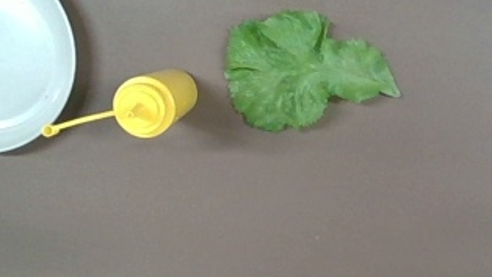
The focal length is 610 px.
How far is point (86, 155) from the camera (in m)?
0.623
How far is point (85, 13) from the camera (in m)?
0.594
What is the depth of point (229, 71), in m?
0.595
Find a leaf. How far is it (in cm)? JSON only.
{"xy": [287, 68], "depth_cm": 58.9}
